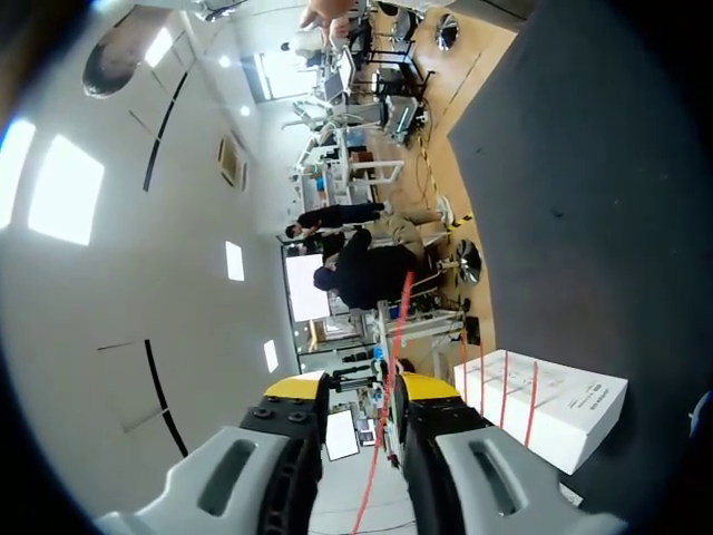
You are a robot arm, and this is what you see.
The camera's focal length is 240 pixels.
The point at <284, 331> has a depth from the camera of 554.0 centimeters.
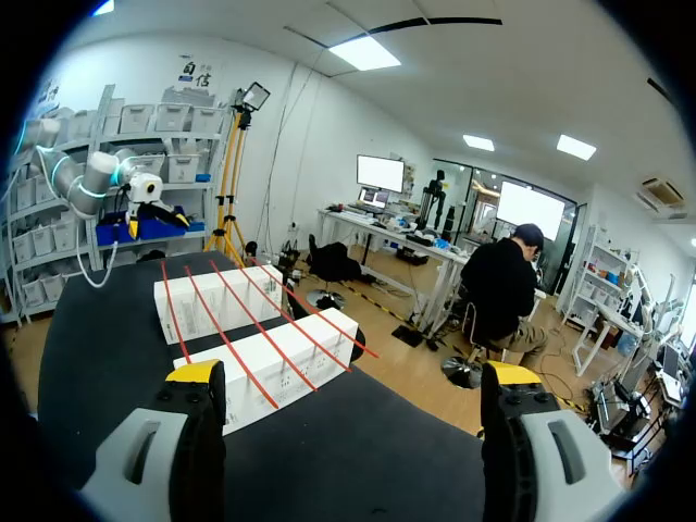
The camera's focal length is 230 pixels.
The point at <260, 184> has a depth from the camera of 244.2 centimeters.
